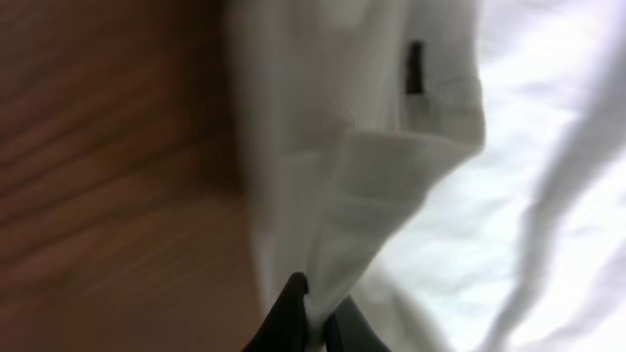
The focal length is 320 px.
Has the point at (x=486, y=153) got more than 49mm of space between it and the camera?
Yes.
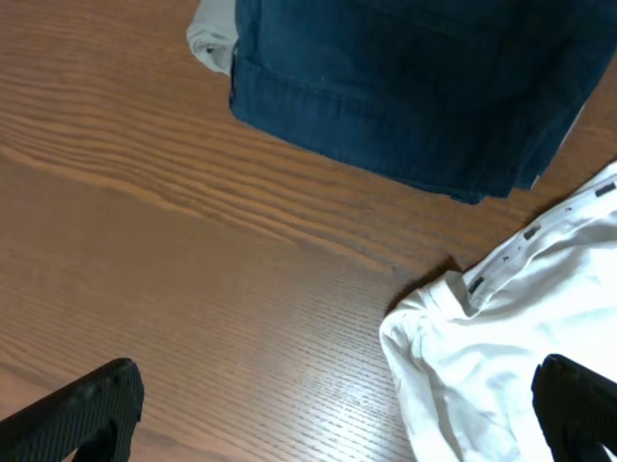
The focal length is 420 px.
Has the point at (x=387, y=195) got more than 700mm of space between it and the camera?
No.
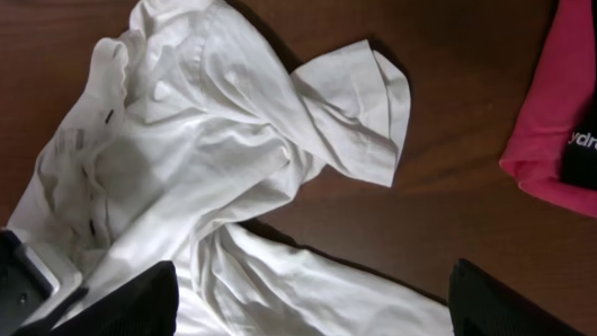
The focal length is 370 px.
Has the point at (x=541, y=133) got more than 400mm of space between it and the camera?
No.
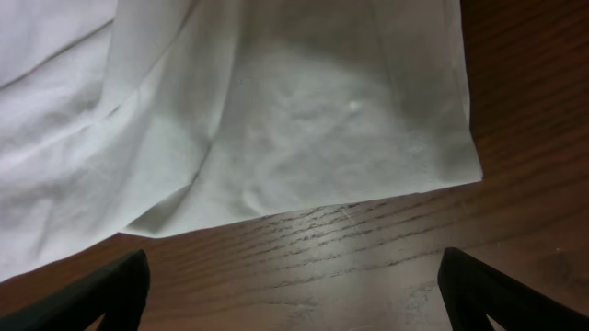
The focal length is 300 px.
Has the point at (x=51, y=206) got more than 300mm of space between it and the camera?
No.
